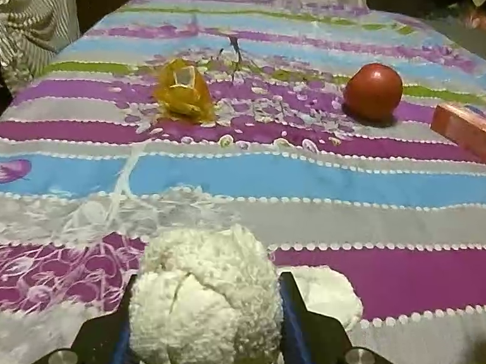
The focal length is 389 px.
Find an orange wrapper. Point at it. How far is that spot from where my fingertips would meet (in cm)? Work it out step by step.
Where the fingertips would meet: at (213, 297), depth ≈ 13.1 cm
Orange wrapper: at (183, 92), depth ≈ 40.0 cm
Forward = object depth - fingertip depth = 40.0 - 13.1 = 26.9 cm
Right of the fingertips ≈ -3.2 cm
Down from the fingertips ≈ -14.4 cm
Straight-line distance = sqrt(forward^2 + right^2 + down^2) = sqrt(26.9^2 + (-3.2)^2 + (-14.4)^2) = 30.7 cm
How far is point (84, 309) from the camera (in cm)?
20.6
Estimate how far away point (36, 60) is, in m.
1.231
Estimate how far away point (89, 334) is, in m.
0.086
